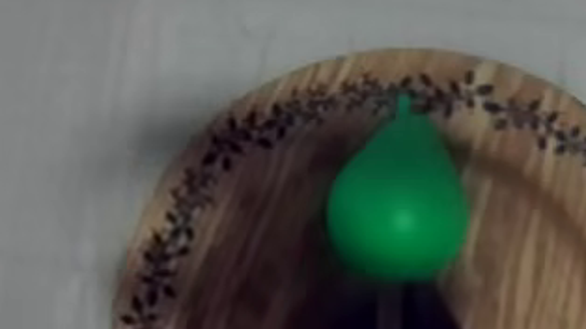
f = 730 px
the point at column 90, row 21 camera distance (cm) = 41
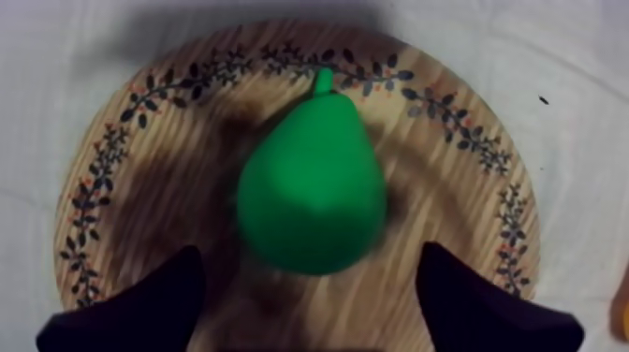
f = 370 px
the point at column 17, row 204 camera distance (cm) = 17
